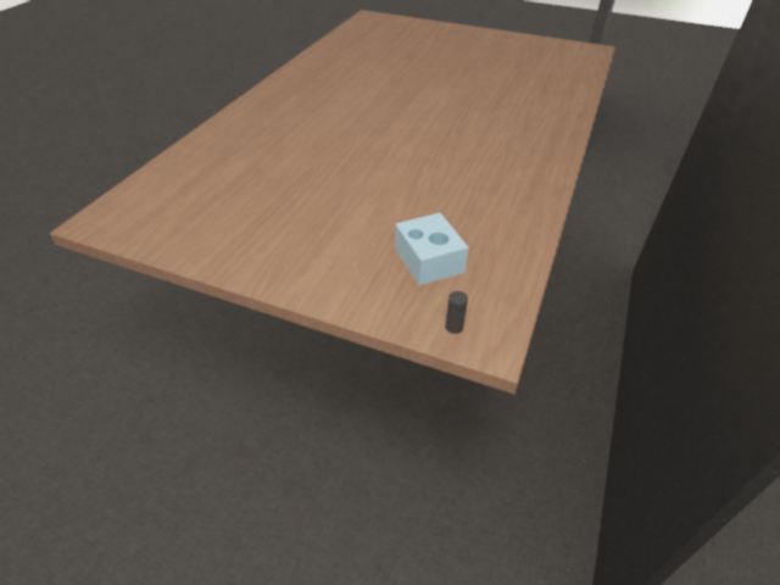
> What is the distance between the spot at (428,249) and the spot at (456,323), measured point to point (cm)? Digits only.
14.2
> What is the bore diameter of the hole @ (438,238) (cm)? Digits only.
3.4
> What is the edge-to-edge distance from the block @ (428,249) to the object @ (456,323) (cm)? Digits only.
9.0
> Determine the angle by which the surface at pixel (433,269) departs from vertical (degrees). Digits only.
0
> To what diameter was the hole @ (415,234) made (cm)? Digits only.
2.7
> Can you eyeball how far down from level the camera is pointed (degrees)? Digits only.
44
